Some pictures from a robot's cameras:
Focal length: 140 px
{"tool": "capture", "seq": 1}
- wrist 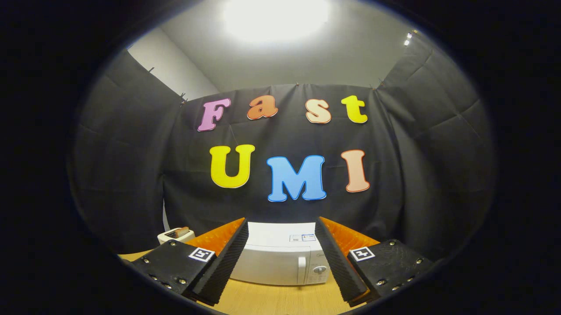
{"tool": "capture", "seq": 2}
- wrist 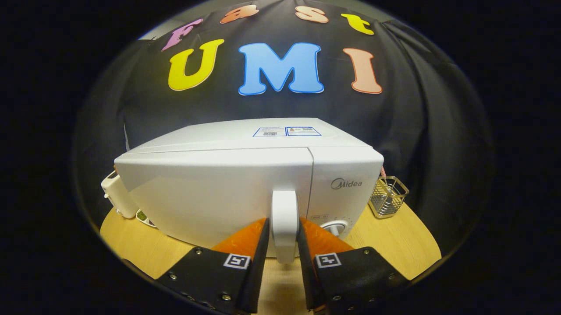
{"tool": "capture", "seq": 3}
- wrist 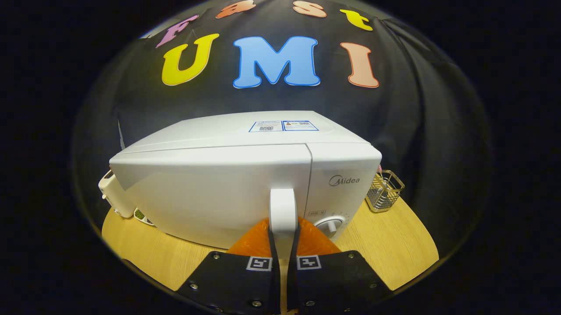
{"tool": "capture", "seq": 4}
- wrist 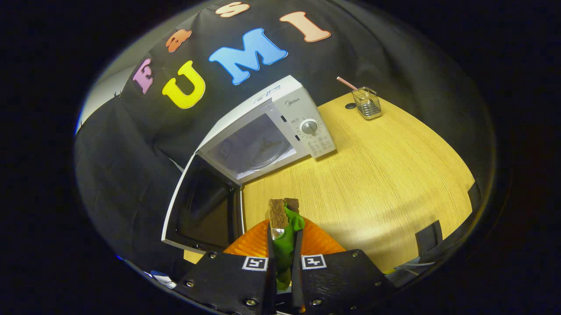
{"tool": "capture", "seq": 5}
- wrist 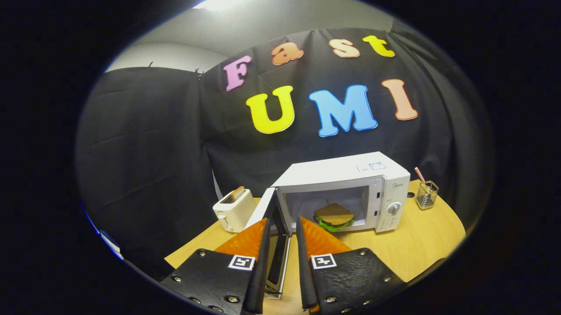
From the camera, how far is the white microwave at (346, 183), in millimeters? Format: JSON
{"answer_mm": 340}

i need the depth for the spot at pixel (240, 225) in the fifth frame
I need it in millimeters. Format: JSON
{"answer_mm": 538}

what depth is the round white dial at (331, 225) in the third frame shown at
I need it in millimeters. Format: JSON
{"answer_mm": 144}

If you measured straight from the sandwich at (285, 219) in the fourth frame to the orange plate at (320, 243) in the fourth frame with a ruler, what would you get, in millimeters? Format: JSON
{"answer_mm": 41}

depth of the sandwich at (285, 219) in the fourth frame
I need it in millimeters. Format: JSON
{"answer_mm": 118}

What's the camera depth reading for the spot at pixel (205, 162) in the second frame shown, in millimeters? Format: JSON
{"answer_mm": 104}

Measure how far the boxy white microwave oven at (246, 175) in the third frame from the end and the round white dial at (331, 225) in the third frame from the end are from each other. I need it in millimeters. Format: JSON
{"answer_mm": 114}

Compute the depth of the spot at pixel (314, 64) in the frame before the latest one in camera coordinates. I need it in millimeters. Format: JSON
{"answer_mm": 534}

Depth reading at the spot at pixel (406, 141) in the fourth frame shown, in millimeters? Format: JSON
{"answer_mm": 289}

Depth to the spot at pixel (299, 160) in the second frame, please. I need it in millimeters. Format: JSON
{"answer_mm": 105}

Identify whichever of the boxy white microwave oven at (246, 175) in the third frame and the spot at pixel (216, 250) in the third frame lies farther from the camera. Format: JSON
{"answer": "spot at pixel (216, 250) in the third frame"}

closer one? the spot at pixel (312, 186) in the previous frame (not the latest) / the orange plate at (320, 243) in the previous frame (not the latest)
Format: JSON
{"answer": "orange plate at (320, 243) in the previous frame (not the latest)"}

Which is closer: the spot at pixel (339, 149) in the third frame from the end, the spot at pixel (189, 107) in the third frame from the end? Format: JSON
{"answer": "spot at pixel (339, 149) in the third frame from the end"}

